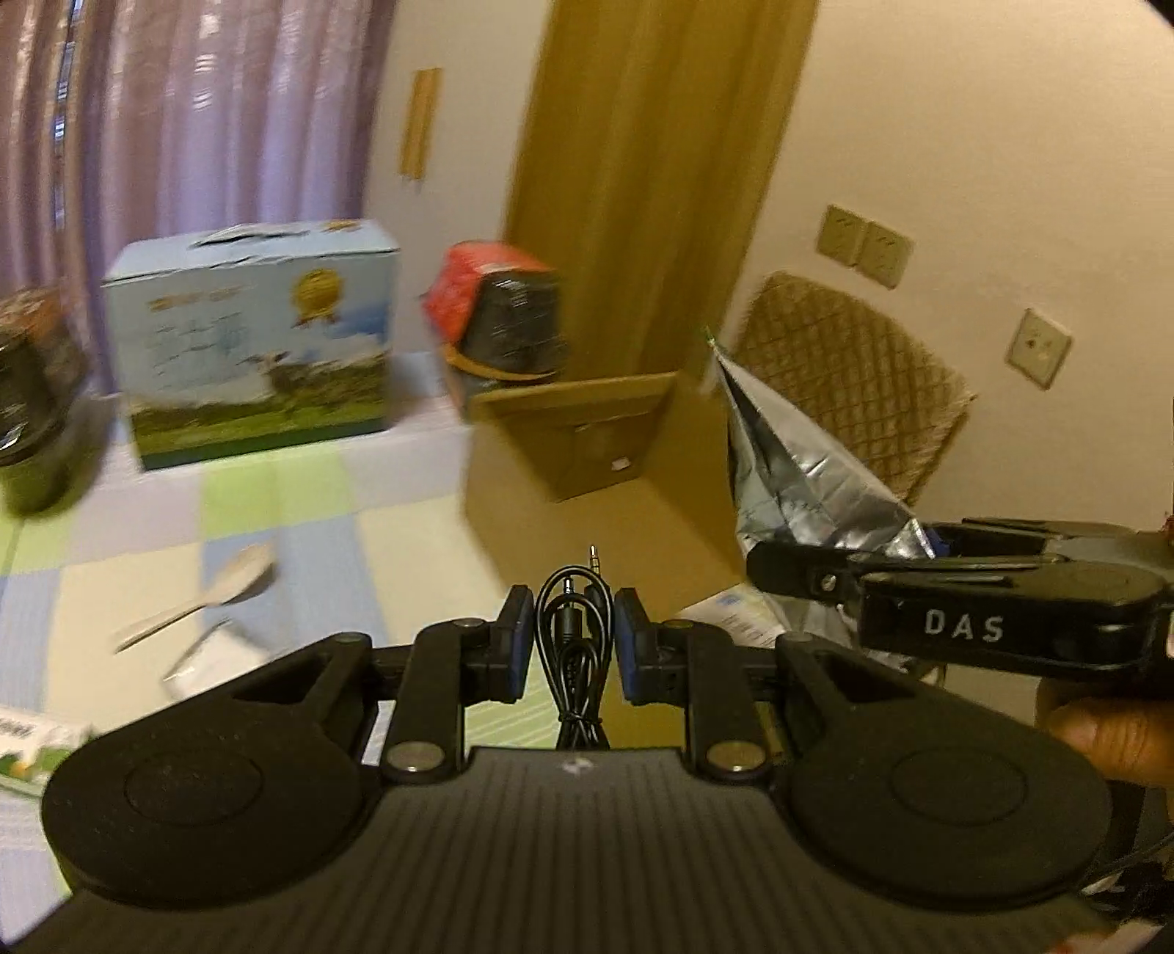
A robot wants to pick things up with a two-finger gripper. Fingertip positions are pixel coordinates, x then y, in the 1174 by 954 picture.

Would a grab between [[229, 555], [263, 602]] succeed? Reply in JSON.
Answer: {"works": true}

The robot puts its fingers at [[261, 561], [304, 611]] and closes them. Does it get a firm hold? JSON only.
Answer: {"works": false, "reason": "finger_hits_object"}

